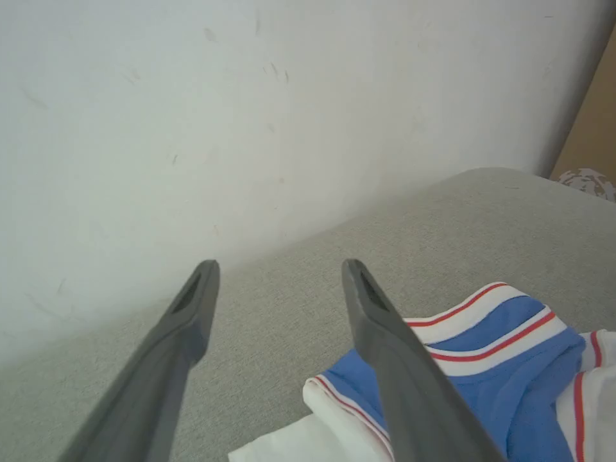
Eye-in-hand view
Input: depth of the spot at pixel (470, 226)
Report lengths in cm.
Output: 46.3 cm
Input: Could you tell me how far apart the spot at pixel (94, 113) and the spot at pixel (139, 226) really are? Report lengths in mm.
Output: 156 mm
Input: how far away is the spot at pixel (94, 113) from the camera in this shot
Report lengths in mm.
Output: 340 mm
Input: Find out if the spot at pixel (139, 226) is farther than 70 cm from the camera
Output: no
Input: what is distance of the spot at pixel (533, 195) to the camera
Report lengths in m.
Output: 0.548 m
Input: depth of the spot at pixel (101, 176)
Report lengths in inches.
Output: 14.8 in
